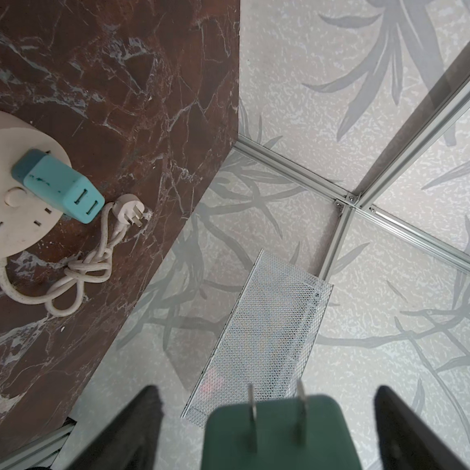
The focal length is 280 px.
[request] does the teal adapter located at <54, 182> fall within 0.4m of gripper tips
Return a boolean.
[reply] true
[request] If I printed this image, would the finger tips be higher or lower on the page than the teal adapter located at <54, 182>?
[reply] lower
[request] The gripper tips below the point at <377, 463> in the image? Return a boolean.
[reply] false
